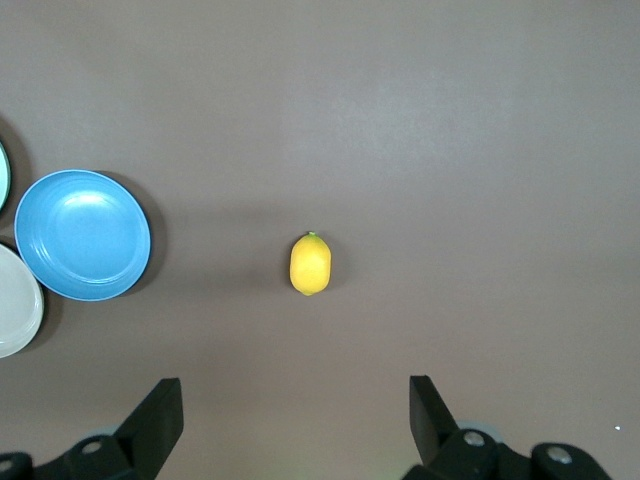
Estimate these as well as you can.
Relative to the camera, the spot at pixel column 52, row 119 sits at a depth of 56.6 cm.
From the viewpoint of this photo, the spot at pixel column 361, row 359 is 64.4 cm away.
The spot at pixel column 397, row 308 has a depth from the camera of 62.6 cm.
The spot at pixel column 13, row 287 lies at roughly 60.1 cm from the camera.
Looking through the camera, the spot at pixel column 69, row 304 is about 62.4 cm away.
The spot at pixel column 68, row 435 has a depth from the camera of 67.4 cm.
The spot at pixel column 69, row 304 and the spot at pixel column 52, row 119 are 28.9 cm apart.
